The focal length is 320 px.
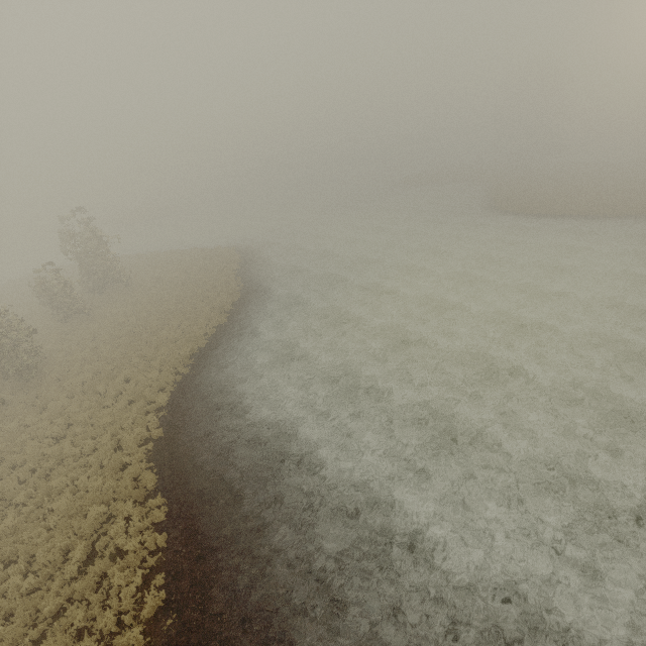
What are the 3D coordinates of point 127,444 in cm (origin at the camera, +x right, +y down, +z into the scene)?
(-872, 543, 1442)

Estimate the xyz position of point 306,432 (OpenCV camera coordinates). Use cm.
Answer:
(-75, 496, 1462)

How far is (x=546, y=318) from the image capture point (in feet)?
68.0

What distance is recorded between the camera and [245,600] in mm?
9453

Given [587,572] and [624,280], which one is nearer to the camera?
[587,572]

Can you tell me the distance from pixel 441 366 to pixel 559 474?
703cm

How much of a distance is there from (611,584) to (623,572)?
590 mm

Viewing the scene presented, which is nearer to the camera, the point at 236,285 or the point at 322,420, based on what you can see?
the point at 322,420

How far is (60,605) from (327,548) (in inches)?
324

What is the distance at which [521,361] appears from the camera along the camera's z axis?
17438mm

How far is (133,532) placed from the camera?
37.1ft

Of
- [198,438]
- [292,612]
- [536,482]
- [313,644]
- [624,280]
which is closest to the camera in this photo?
[313,644]

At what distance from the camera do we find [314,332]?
22.0 m

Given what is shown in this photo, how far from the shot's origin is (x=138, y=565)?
10531mm

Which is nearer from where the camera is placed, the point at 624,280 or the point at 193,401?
the point at 193,401

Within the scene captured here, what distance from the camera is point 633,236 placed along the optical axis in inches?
1175

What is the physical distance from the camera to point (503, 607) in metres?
8.77

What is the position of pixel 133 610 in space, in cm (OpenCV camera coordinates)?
(-558, 846, 952)

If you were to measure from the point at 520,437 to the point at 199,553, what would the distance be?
12.8 metres

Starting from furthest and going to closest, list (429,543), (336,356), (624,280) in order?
(624,280) → (336,356) → (429,543)
